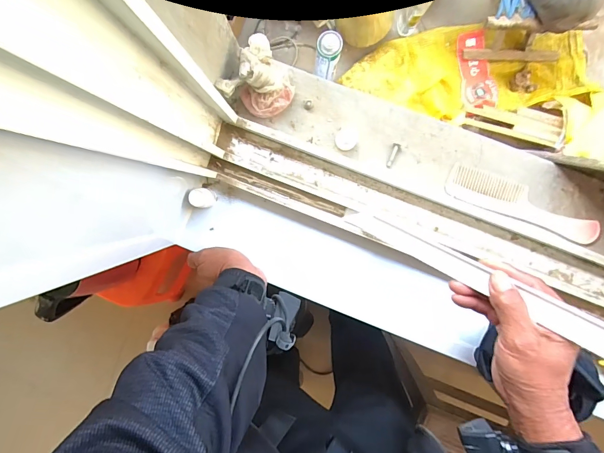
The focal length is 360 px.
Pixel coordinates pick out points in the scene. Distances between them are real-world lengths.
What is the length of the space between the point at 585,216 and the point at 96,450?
62.0 centimetres

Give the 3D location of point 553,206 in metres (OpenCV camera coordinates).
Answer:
(0.337, -0.027, 0.515)

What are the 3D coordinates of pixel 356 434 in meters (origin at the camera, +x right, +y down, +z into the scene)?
(0.081, 0.320, 0.561)

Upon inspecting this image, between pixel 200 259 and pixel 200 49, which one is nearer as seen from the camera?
pixel 200 49

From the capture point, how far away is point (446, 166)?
1.677 feet

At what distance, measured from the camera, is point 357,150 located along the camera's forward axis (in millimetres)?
506

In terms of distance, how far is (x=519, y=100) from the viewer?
1283 millimetres

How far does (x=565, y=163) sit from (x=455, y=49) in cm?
94.9

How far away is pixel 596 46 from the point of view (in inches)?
52.00

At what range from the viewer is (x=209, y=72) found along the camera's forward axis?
0.423 metres

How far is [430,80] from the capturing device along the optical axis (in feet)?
3.997

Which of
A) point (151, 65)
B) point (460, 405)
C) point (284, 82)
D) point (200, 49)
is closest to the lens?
point (151, 65)

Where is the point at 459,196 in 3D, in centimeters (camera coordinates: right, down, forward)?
(21.3, -4.1, 51.0)

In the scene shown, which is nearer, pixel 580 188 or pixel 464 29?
pixel 580 188

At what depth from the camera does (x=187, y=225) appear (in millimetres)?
495

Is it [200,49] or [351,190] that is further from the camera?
[351,190]

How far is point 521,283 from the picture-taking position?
0.349m

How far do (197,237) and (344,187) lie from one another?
0.220 meters

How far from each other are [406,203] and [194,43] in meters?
0.328

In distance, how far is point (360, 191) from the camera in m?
0.499

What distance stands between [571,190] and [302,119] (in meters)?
0.377

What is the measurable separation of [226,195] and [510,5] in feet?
3.667

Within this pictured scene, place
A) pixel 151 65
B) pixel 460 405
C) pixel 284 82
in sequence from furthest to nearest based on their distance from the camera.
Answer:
pixel 460 405 → pixel 284 82 → pixel 151 65
